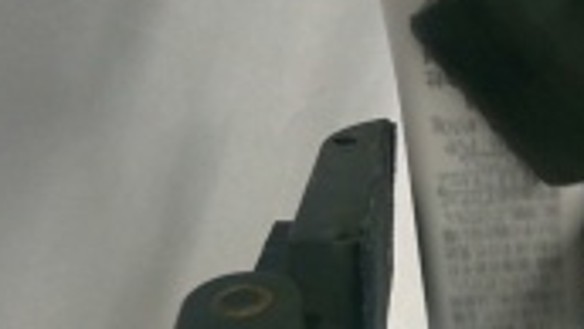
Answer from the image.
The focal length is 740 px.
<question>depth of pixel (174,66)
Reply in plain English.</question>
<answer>Pixel (174,66) sits about 124 millimeters away.</answer>
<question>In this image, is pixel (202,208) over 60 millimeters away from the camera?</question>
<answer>yes</answer>
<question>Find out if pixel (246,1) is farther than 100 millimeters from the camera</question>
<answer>yes</answer>
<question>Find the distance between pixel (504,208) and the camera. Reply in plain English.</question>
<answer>Close to 81 millimeters.</answer>
